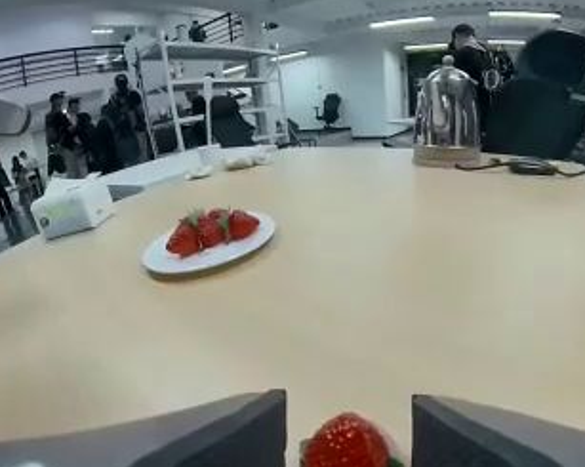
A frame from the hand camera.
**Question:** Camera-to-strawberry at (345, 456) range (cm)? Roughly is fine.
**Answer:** 8 cm

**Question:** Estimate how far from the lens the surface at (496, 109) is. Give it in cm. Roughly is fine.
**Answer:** 60 cm

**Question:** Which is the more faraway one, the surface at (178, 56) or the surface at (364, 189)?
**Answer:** the surface at (178, 56)

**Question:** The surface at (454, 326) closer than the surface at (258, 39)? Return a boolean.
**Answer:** true

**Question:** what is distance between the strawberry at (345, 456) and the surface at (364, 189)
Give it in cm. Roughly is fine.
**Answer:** 41 cm

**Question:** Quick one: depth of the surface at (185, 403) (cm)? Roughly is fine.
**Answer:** 14 cm

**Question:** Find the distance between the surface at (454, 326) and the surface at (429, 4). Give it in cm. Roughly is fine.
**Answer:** 591 cm

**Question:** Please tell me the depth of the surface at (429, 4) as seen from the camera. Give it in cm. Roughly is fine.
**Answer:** 391 cm

